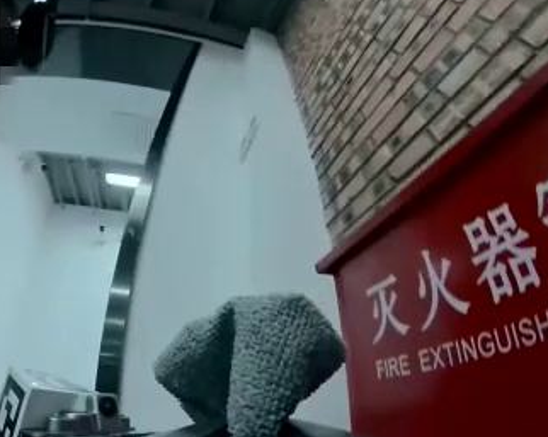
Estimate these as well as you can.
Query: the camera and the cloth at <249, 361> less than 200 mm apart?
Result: yes
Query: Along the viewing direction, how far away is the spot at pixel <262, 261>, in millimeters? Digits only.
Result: 631
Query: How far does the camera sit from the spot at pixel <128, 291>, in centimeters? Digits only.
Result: 55.4
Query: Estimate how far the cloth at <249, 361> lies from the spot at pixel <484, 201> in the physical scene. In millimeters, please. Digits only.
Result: 209
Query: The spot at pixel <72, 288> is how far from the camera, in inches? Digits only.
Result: 97.1
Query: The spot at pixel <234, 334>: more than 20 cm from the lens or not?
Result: no
